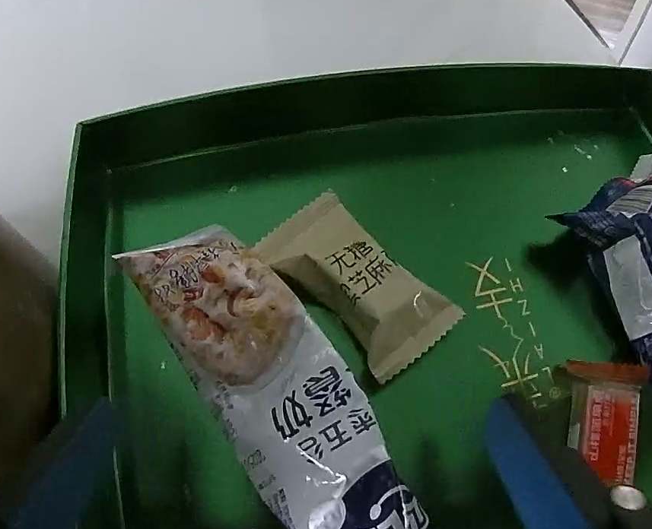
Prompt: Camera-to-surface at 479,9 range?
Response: Approx. 10.7 in.

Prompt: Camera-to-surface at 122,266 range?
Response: Approx. 5.4 in.

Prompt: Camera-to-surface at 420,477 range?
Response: Approx. 5.6 in.

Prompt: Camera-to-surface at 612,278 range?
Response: Approx. 6.3 in.

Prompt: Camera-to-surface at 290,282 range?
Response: Approx. 6.3 in.

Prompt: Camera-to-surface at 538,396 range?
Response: Approx. 6.1 in.

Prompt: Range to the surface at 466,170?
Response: Approx. 7.8 in.

